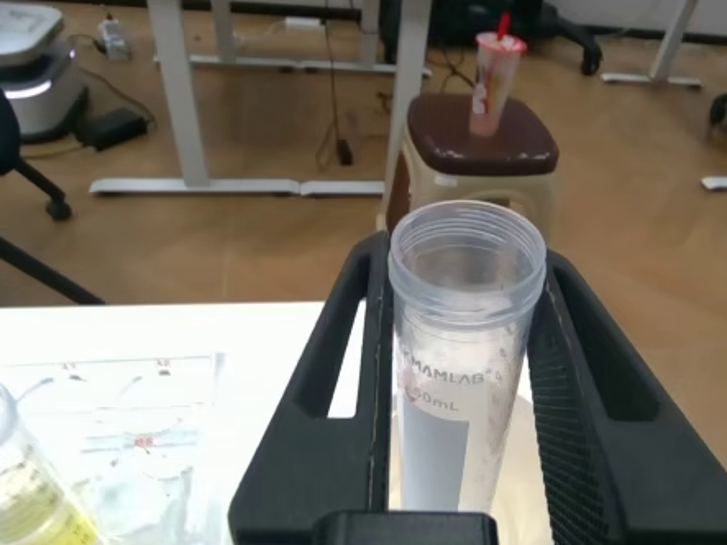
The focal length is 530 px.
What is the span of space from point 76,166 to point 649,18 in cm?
304.9

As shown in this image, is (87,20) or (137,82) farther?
(87,20)

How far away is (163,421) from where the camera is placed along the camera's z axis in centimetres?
22.5

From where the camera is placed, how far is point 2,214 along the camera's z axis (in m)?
1.53

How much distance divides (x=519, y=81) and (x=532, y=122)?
1471mm

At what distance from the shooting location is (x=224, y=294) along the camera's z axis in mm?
1349

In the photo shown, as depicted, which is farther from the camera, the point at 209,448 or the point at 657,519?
the point at 209,448

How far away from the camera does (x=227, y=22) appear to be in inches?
86.58

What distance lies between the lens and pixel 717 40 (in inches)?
120.94

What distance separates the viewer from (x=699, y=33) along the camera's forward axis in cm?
303.8

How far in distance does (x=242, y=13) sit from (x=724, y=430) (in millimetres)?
2808

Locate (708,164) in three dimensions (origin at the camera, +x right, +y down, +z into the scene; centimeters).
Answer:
(135.4, -42.3, 196.3)

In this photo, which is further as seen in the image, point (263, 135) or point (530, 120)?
point (263, 135)

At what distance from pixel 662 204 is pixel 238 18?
221.7 cm

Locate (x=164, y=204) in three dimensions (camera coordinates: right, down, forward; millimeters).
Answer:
(-564, -195, 1595)

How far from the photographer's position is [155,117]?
1965mm

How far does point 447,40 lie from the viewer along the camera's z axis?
268.5 centimetres
